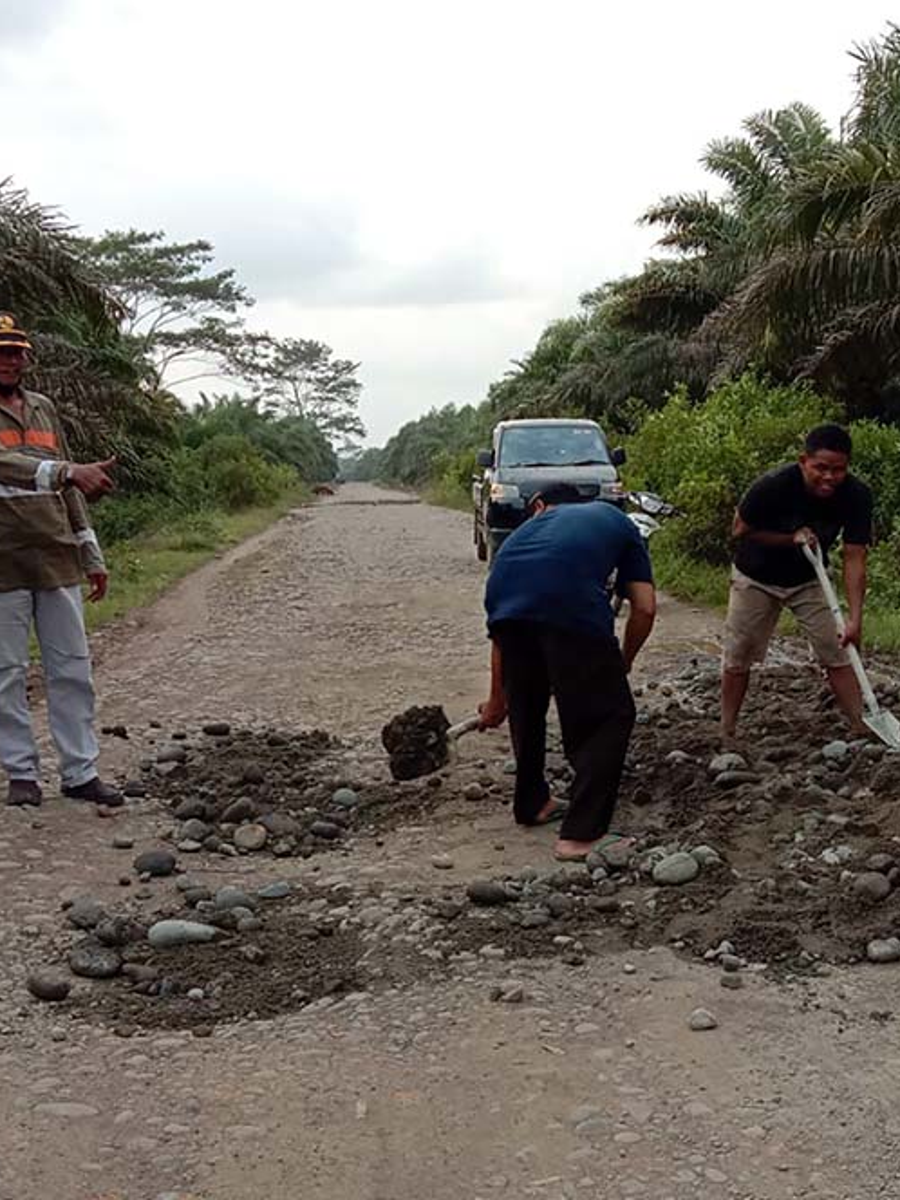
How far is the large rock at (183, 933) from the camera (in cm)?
417.2
